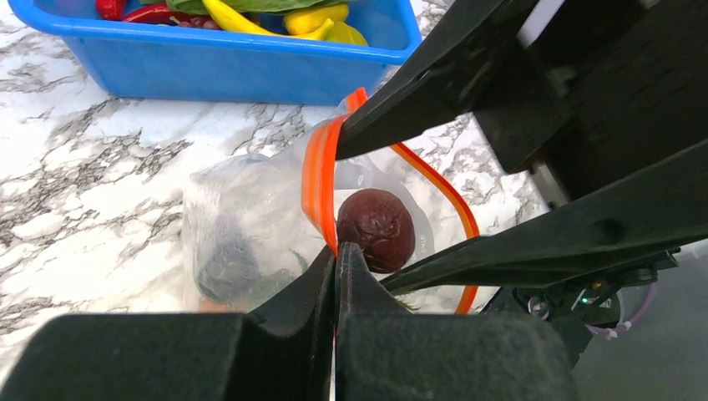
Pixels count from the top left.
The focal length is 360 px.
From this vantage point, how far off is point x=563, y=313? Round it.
About 0.47 m from the camera.
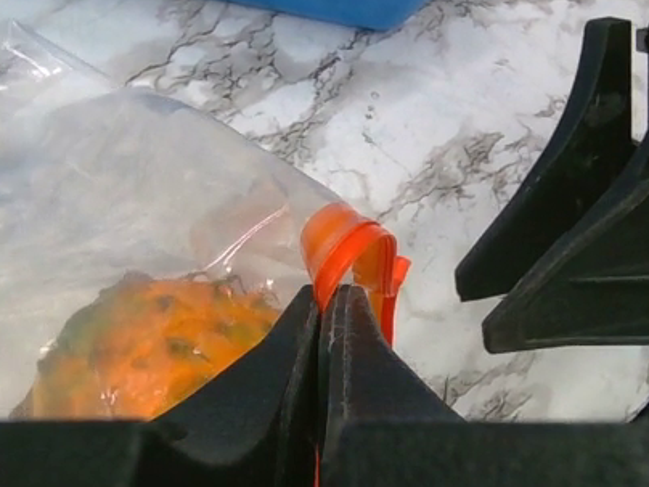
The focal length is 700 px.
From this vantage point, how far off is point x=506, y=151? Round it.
About 0.49 m from the camera.
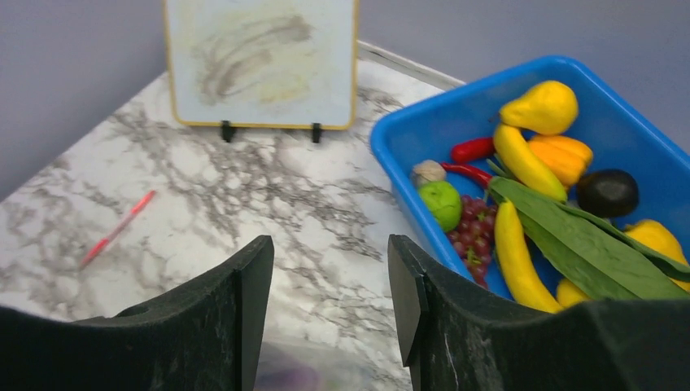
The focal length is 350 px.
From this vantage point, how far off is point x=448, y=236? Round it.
About 0.45 m from the camera.
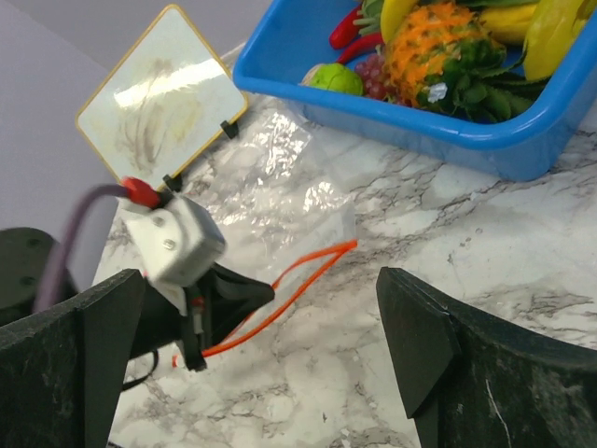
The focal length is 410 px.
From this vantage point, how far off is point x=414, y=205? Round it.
About 0.43 m from the camera.
